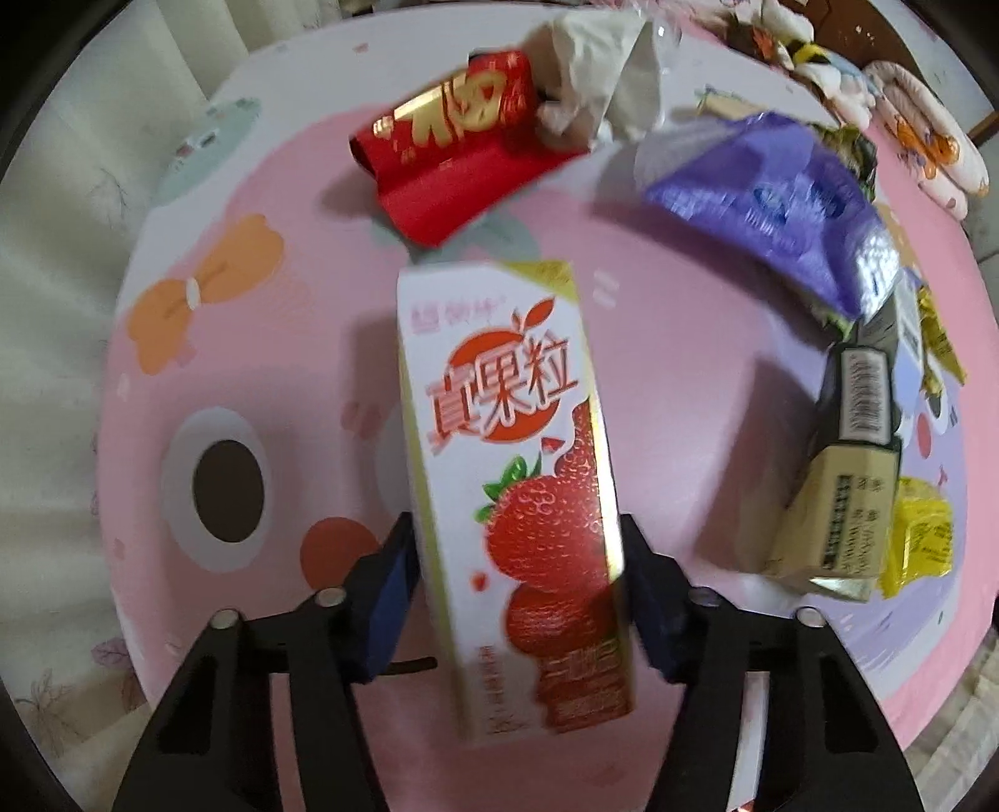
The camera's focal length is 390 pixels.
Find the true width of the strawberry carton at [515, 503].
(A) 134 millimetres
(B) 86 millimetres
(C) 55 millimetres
C
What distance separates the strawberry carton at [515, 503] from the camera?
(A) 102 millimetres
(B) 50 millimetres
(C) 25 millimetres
A
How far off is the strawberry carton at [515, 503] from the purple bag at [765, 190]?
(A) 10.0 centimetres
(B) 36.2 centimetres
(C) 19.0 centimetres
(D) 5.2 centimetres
C
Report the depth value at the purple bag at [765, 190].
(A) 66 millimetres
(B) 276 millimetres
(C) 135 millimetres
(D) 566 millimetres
C
